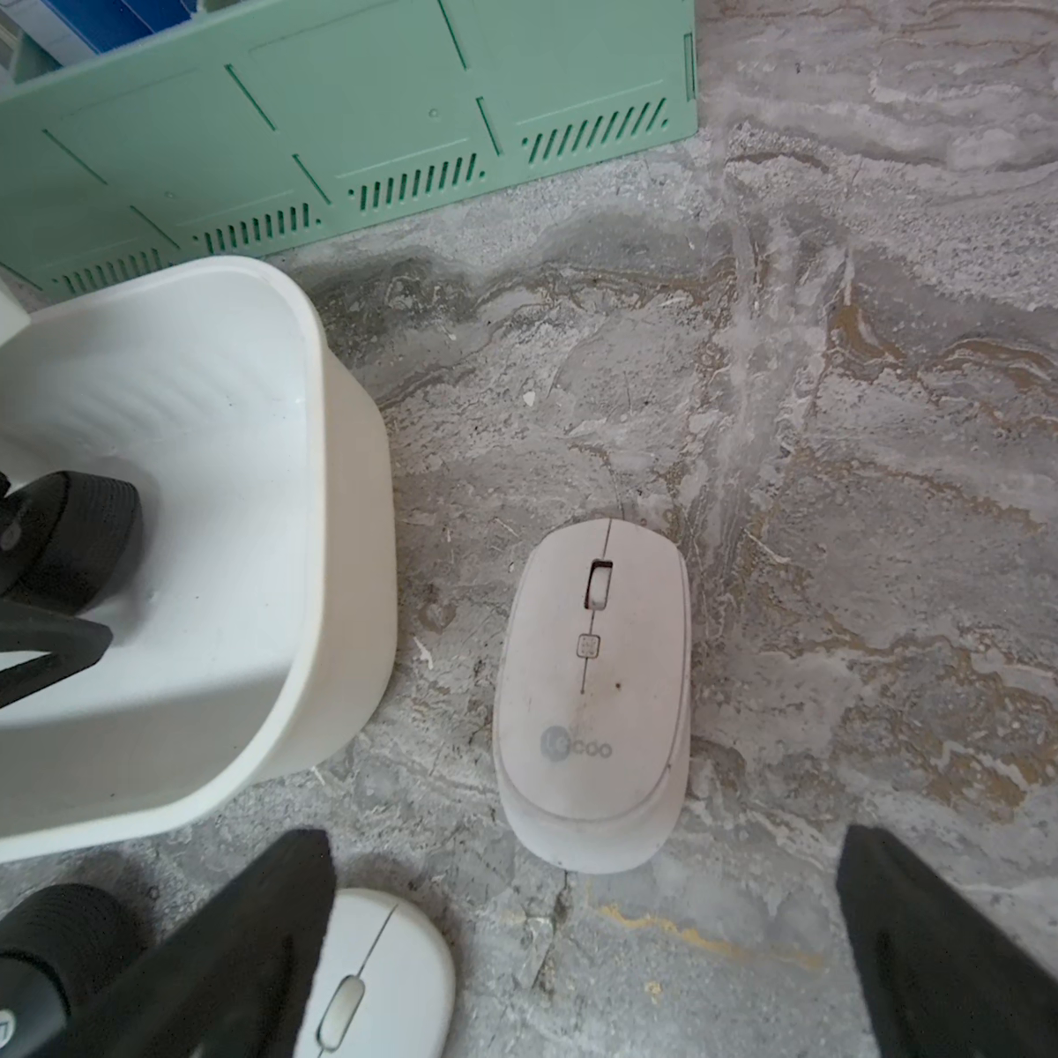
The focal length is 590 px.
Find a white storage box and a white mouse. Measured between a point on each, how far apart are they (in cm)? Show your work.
White storage box: at (175, 383), depth ≈ 24.5 cm
White mouse: at (592, 685), depth ≈ 17.3 cm
Gap in the image plane ≈ 19.8 cm
Depth gap = 24.5 - 17.3 = 7.2 cm
Total distance = √(gap in the image plane² + depth gap²) = √(19.8² + 7.2²) = 21.1 cm
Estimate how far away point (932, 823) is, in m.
0.171
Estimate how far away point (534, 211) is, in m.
0.260
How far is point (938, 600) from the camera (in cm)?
18.6
